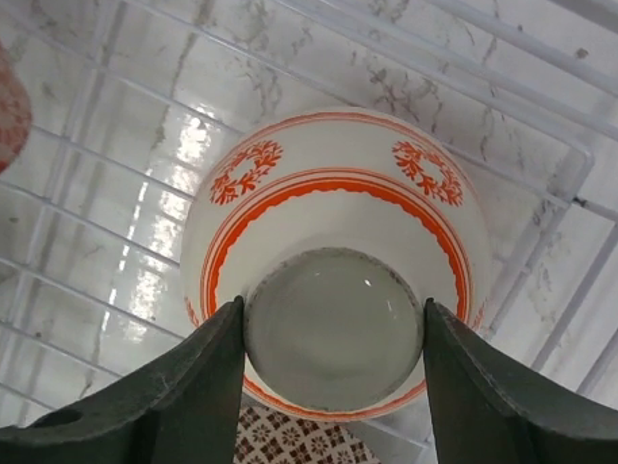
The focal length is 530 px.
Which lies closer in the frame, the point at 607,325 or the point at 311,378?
the point at 311,378

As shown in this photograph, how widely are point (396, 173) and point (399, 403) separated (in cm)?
7.6

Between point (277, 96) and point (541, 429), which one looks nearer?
point (541, 429)

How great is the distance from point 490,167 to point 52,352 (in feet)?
0.740

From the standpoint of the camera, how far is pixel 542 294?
22.5 cm

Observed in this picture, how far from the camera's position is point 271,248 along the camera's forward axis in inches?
5.88

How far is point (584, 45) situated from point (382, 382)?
0.156 m

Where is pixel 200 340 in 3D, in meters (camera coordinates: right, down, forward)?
(-0.023, 0.024, 0.116)

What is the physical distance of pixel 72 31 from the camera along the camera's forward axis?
0.754 ft

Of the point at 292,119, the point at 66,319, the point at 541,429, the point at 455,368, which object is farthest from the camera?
the point at 66,319

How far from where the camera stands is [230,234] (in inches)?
6.19

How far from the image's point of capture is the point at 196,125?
23.1 centimetres

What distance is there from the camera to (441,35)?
0.208 m

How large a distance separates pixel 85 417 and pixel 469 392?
6.3 centimetres

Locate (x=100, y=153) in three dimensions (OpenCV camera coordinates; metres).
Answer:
(-0.092, -0.035, 0.240)

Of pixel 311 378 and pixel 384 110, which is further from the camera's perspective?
pixel 384 110

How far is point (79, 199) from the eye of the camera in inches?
9.71

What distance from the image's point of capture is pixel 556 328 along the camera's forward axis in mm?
227

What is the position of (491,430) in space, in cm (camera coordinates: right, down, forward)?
(2.9, 3.1, 8.0)

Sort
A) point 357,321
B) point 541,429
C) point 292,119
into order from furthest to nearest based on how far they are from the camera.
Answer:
point 292,119
point 357,321
point 541,429

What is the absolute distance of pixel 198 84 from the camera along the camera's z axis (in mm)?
227

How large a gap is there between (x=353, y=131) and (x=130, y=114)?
117 mm

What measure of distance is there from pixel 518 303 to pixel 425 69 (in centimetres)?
10.8
